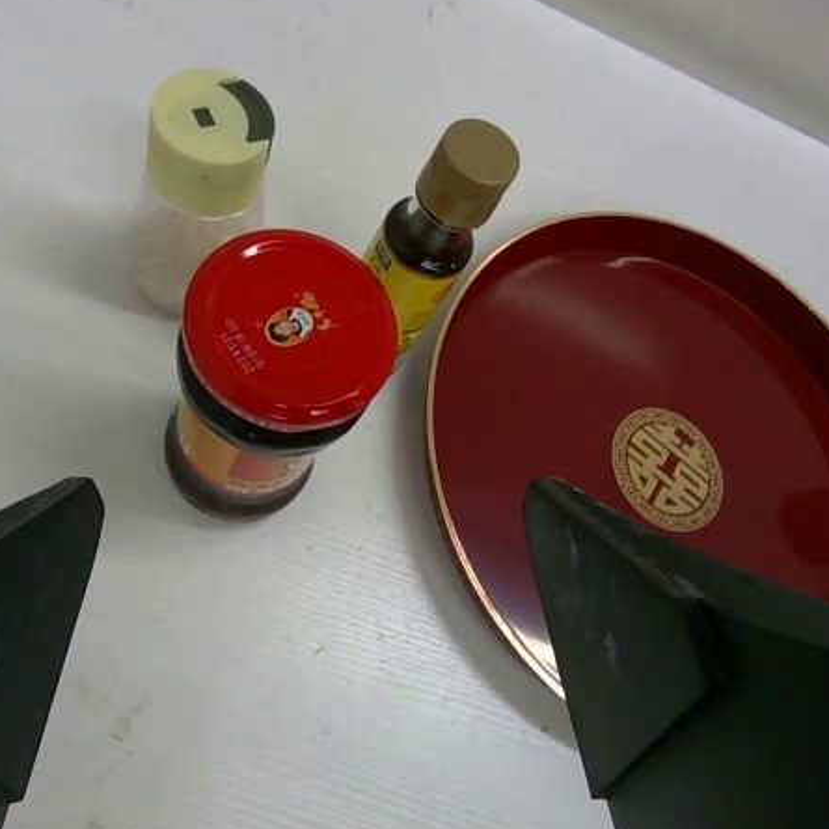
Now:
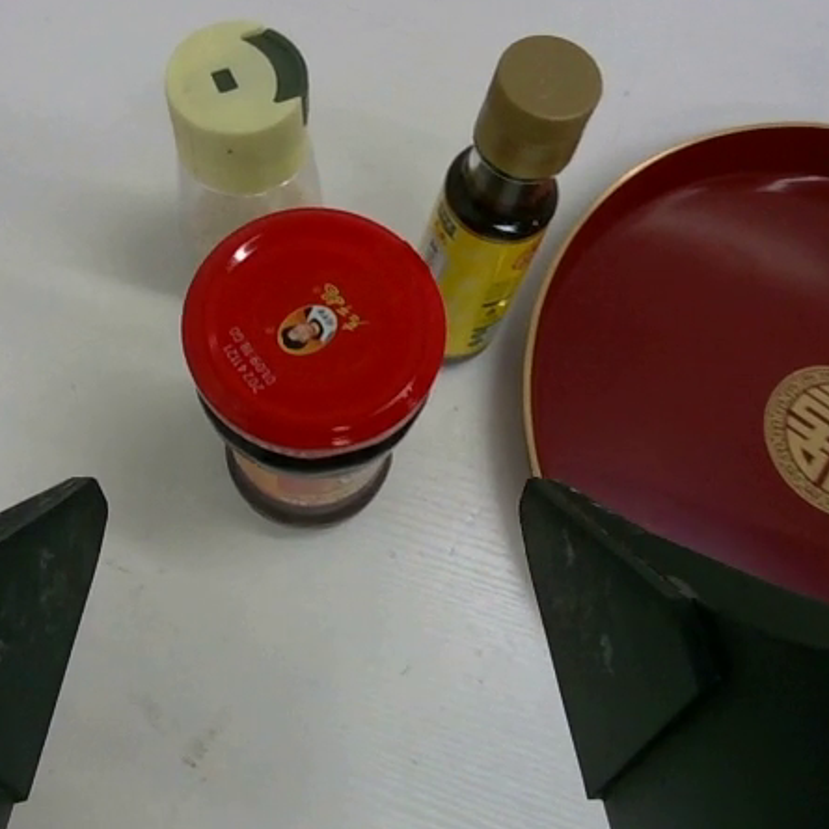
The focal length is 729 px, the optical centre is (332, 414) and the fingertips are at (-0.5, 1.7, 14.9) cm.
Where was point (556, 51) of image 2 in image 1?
[487, 131]
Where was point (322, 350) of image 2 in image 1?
[301, 344]
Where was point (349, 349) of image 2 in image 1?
[322, 345]
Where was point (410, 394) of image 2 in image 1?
[362, 391]
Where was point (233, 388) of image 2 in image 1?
[229, 368]
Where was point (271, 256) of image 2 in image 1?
[263, 262]
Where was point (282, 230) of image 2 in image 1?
[273, 243]
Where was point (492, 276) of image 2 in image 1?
[414, 307]
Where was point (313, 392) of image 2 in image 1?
[292, 378]
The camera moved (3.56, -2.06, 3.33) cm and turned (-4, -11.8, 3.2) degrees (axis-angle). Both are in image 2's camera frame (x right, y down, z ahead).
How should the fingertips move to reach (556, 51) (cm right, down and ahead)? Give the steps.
Same point in image 1: (487, 131)
Lens distortion: small
Without the rotation = (487, 131) rotated by (4, 11.8, -3.2) degrees = (642, 35)
Parallax in x = 642 − 556 = 86 px
Pixels from centre = 642 − 332 = 310 px
Depth = (focal length × move right − pixels from centre × move ahead) / parallax = (729 × 3.56 − 310 × 3.33) / 86 = (2595.24 − 1032.3) / 86 = 1562.94 / 86 = 18.2 cm
Right of the camera = (x − centre x) × depth / focal length = (556 − 332) × 18.2 / 729 = 5.6 cm
Down from the camera = (y − centre y) × depth / focal length = (51 − 414) × 18.2 / 729 = -9.1 cm
Offset = (right, down, depth) − fingertips = (5.6, -9.1, 18.2) − (-0.5, 1.7, 14.9) = (6.1, -10.8, 3.3) cm
Is that point where the fingertips would close? no
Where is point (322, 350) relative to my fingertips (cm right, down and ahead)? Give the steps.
Same point in image 1: (301, 344)
Lens distortion: small
Without the rotation = (301, 344) rotated by (4, 11.8, -3.2) degrees = (447, 289)
Parallax in x = 447 − 322 = 125 px
Pixels from centre = 447 − 332 = 115 px
Depth = (focal length × move right − pixels from centre × move ahead) / parallax = (729 × 3.56 − 115 × 3.33) / 125 = (2595.24 − 382.95) / 125 = 2212.29 / 125 = 17.7 cm
Right of the camera = (x − centre x) × depth / focal length = (322 − 332) × 17.7 / 729 = -0.2 cm
Down from the camera = (y − centre y) × depth / focal length = (350 − 414) × 17.7 / 729 = -1.6 cm
Offset = (right, down, depth) − fingertips = (-0.2, -1.6, 17.7) − (-0.5, 1.7, 14.9) = (0.3, -3.3, 2.8) cm
Is that point where the fingertips would close? no
